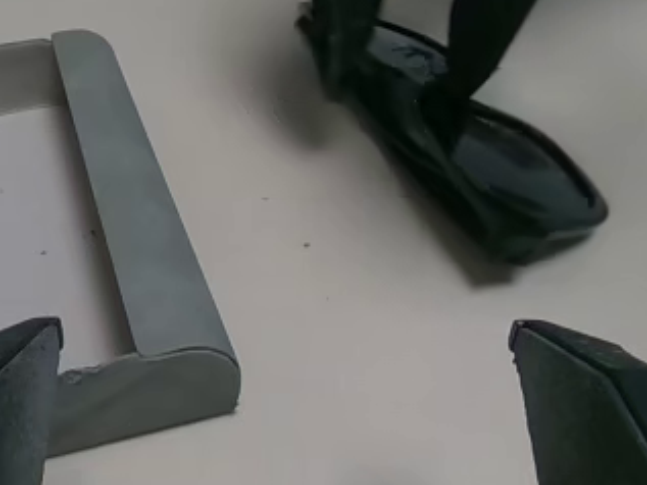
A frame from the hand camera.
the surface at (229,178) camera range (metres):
0.255
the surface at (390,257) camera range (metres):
0.229
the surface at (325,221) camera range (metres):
0.241
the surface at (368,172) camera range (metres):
0.260
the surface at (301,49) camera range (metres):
0.321
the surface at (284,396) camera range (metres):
0.190
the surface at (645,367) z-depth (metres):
0.102
